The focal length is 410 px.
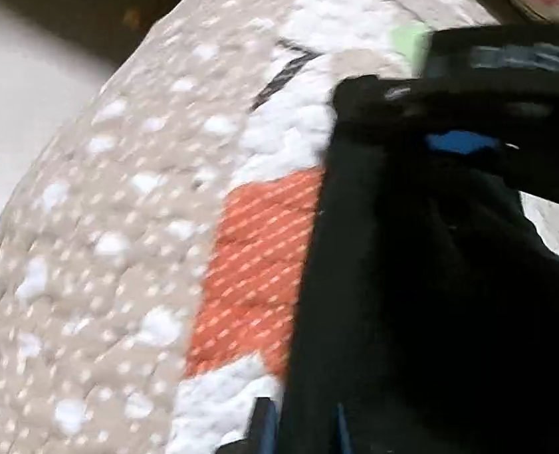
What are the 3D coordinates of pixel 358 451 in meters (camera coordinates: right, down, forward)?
(0.020, 0.056, 0.091)

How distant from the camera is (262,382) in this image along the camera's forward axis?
130 mm

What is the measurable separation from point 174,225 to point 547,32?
137mm

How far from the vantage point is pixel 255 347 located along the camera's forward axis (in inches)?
5.34

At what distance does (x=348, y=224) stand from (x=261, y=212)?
36 millimetres

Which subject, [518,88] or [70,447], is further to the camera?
[70,447]

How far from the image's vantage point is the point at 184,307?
0.138m

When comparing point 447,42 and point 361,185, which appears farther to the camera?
point 361,185

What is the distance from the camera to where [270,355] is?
13.5 cm

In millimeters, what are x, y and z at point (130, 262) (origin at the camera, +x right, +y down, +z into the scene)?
(-55, 12, 145)

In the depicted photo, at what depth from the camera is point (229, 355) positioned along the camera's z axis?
13.3cm

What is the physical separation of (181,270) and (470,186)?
15.5 centimetres

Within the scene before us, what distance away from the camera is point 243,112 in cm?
19.1

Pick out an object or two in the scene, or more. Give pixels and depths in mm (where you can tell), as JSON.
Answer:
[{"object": "black pants", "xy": [417, 320], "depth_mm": 160}, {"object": "quilted bed cover", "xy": [98, 265]}]

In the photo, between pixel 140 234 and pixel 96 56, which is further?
pixel 96 56

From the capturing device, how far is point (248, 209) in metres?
0.164

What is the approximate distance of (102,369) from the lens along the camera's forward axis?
123 millimetres

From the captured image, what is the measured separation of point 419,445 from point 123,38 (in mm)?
678
